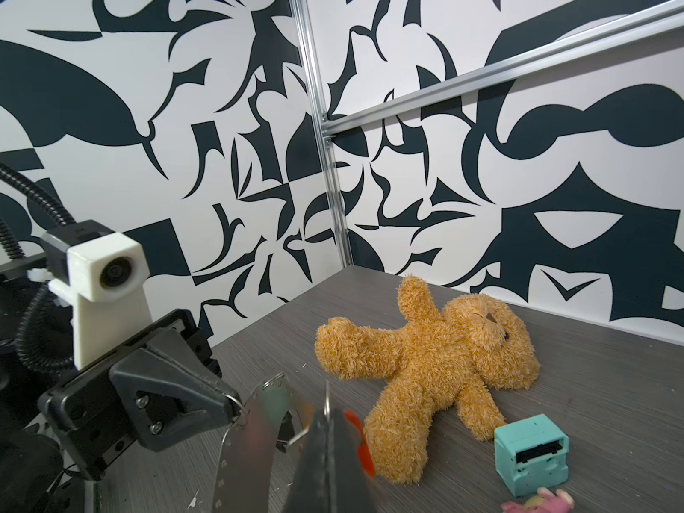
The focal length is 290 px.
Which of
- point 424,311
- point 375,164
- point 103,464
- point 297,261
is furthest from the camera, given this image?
point 297,261

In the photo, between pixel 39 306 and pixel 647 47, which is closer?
pixel 39 306

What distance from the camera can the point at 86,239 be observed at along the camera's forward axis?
6.49 inches

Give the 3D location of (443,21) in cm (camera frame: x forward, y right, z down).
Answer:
(55.8, 19.1, -41.6)

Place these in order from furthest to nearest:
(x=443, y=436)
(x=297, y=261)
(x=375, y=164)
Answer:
(x=297, y=261) > (x=375, y=164) > (x=443, y=436)

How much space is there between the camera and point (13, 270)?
200 millimetres

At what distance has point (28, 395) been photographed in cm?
22.5

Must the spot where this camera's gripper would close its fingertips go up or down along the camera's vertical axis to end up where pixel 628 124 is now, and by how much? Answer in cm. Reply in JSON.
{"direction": "up", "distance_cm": 23.0}

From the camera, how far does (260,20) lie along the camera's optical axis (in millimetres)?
735

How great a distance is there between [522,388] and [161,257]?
0.730 m

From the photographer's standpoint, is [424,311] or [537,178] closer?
[424,311]

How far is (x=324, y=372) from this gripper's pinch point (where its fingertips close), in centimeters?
45.5

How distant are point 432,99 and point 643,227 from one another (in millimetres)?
401

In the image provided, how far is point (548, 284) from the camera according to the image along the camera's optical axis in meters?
0.581

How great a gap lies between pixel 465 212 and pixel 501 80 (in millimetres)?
245

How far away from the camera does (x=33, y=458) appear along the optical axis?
294 mm

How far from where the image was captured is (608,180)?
47.2 cm

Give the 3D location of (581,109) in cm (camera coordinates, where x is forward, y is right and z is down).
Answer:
(46.8, 37.1, -21.4)

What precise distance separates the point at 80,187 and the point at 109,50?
257 mm

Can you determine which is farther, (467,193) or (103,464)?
(467,193)

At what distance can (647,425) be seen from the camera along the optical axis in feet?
1.146

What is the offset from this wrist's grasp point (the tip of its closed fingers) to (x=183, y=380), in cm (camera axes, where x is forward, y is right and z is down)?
(7.9, -9.3, 2.0)

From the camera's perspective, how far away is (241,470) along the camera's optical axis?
17.2 centimetres

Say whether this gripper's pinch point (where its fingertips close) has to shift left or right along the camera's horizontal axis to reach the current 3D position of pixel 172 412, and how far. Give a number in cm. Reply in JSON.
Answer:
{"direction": "left", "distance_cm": 11.2}

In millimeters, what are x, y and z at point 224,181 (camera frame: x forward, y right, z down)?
(718, -300, -179)

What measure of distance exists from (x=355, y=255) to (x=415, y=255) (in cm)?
24.2

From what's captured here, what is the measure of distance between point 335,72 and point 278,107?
0.592ft
